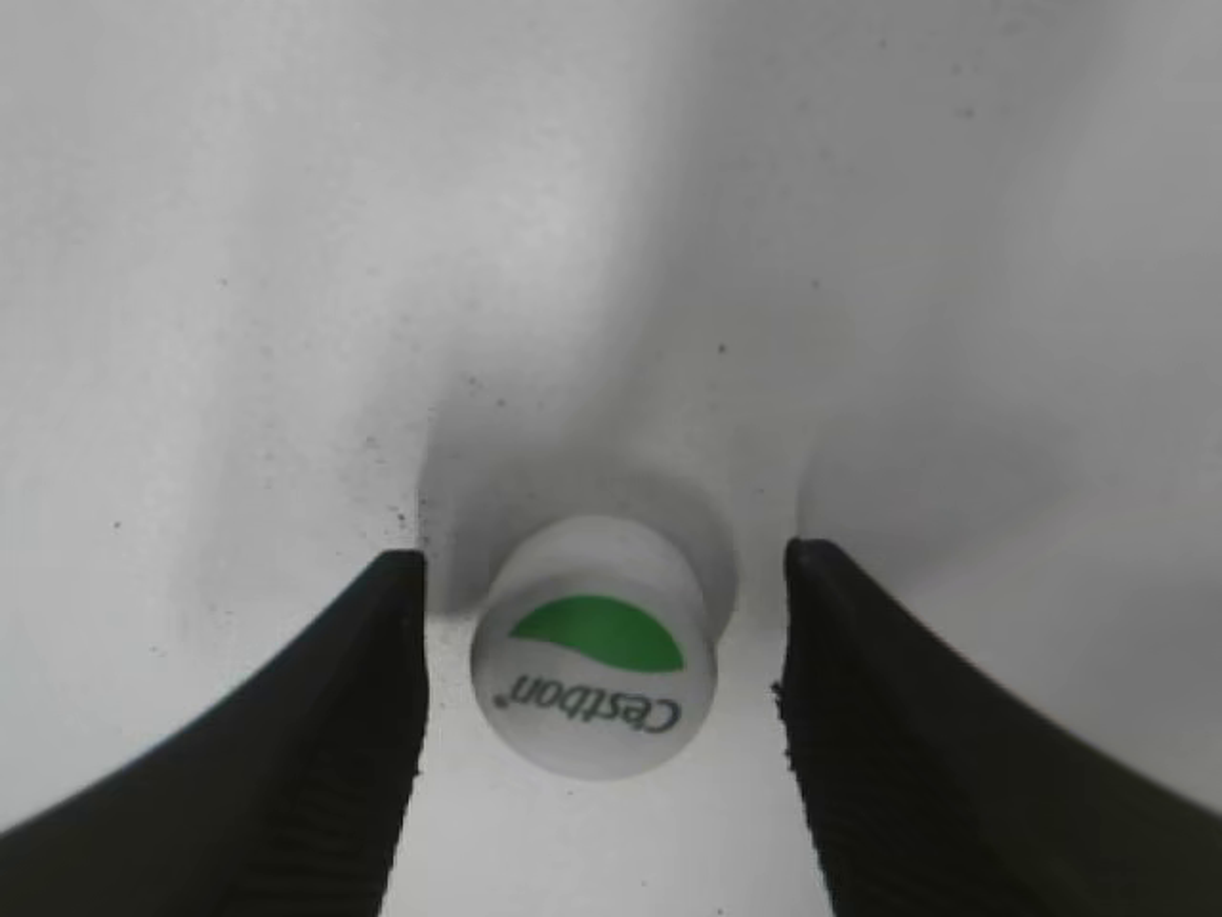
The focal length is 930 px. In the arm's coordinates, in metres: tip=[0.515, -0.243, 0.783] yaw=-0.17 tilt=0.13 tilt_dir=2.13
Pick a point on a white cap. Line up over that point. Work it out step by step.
White cap: pixel (594, 669)
Where the gripper would land: (606, 619)
Error right in the image ≈ -0.002 m
Error up in the image ≈ -0.002 m
Image right, in the arm's axes = (cos(yaw), sin(yaw)) = (cos(-0.17), sin(-0.17)) = (0.986, -0.169)
Image up, in the arm's axes = (-sin(yaw), cos(yaw)) = (0.169, 0.986)
Move = error right × image right + error up × image up = -0.002 × (0.986, -0.169) + (-0.002) × (0.169, 0.986) = (-0.002, -0.002) m
Goal = tip + move = (0.515, -0.243) + (-0.002, -0.002) = (0.513, -0.245) m
Length of the move = √((-0.002)² + (-0.002)²) = 0.003 m
Already lined up (within 0.02 m)? 0.003 < 0.02, so yes
